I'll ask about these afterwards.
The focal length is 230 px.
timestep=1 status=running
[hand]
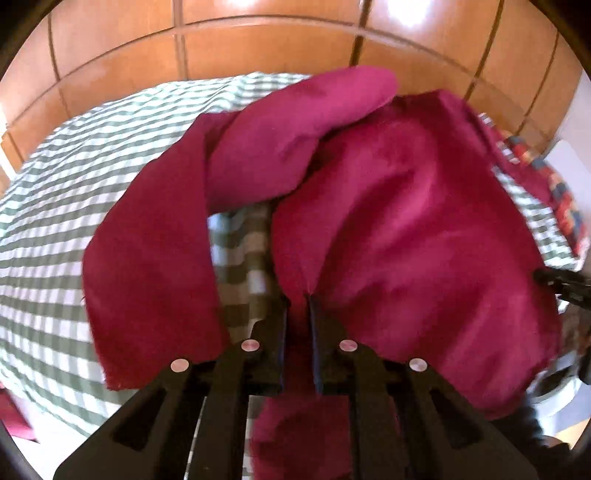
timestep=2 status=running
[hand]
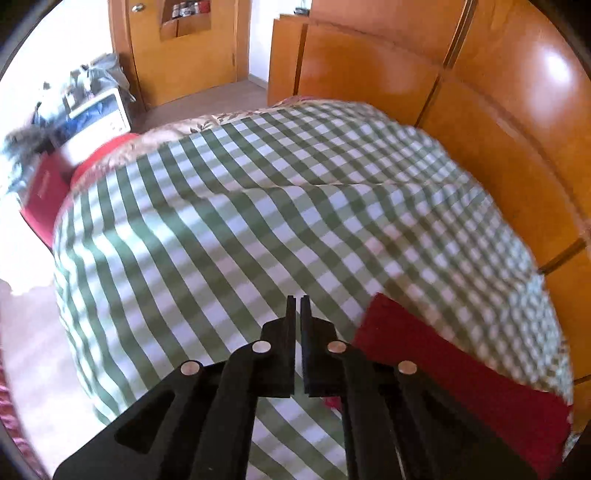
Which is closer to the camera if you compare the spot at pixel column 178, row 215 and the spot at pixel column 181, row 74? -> the spot at pixel column 178, row 215
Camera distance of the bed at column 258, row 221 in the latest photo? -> around 6.8 inches
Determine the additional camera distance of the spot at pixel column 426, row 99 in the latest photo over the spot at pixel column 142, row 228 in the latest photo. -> around 4.6 inches
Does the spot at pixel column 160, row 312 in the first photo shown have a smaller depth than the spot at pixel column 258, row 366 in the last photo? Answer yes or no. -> no
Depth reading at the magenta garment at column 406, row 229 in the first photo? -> around 4.6 inches
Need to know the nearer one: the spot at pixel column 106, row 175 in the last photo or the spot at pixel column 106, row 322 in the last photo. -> the spot at pixel column 106, row 322 in the last photo
